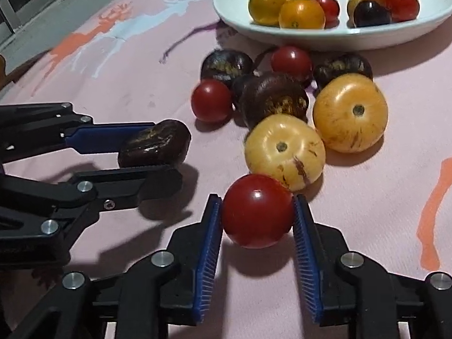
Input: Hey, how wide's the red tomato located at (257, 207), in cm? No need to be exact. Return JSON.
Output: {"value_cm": 3}
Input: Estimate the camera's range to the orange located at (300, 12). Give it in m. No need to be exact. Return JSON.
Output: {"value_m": 0.22}
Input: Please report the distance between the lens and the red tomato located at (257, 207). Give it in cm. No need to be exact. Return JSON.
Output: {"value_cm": 11}
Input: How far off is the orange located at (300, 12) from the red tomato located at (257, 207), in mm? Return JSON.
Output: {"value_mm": 164}
